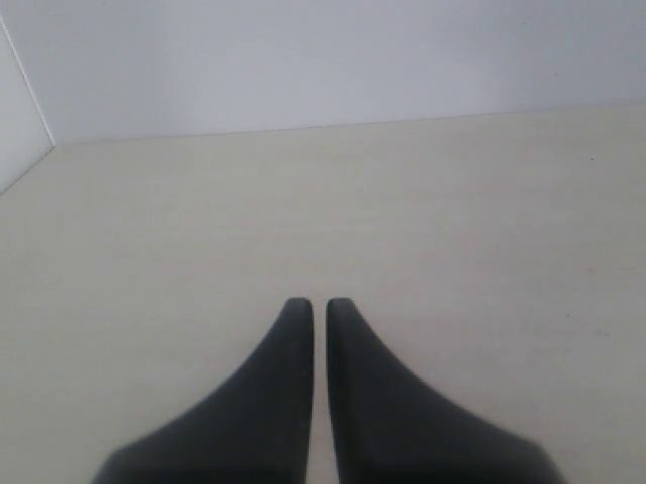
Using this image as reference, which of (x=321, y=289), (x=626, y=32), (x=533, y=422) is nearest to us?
(x=533, y=422)

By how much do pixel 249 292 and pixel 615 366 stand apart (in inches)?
10.17

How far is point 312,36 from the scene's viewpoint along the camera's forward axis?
1.914ft

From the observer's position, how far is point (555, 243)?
16.51 inches

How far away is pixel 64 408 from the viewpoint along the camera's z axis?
1.058 feet

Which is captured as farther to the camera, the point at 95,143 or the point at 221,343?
the point at 95,143

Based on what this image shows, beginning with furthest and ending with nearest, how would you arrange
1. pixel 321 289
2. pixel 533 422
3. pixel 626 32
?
pixel 626 32 > pixel 321 289 > pixel 533 422

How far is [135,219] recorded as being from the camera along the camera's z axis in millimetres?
512

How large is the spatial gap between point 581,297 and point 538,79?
336 millimetres

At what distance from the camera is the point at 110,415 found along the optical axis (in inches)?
12.41

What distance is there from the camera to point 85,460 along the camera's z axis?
29.1 centimetres

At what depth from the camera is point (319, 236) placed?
0.458m

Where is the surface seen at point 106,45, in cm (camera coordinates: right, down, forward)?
(-25.9, -21.0, 60.6)

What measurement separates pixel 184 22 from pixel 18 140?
0.845ft

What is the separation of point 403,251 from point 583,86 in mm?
358

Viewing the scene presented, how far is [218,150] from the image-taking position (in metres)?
0.633

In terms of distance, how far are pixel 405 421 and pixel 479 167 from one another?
1.666 feet

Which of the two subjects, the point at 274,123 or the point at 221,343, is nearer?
the point at 221,343

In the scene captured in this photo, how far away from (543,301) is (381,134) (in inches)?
12.78

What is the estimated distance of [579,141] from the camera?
22.27 inches

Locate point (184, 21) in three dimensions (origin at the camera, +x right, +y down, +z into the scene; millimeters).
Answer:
(-159, -230, 582)

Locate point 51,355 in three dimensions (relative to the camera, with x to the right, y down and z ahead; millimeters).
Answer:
(-194, 98, 362)

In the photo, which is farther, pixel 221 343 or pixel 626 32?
pixel 626 32
